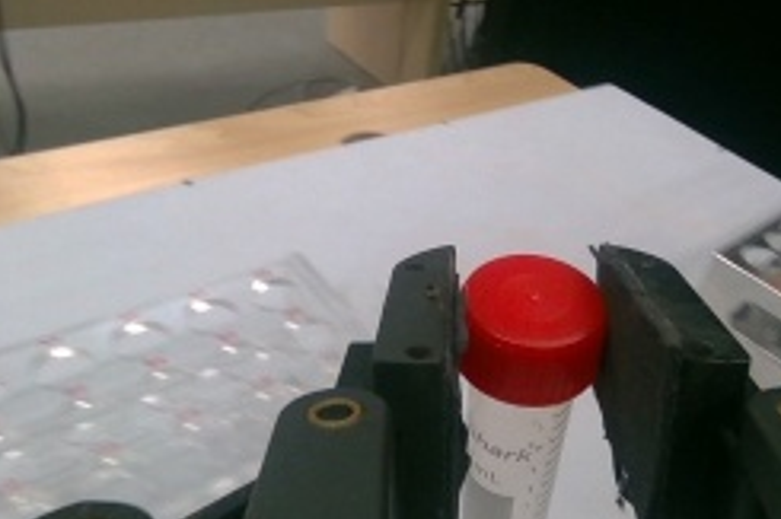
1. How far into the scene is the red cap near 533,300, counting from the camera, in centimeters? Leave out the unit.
10.2
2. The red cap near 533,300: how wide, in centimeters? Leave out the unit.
1.9
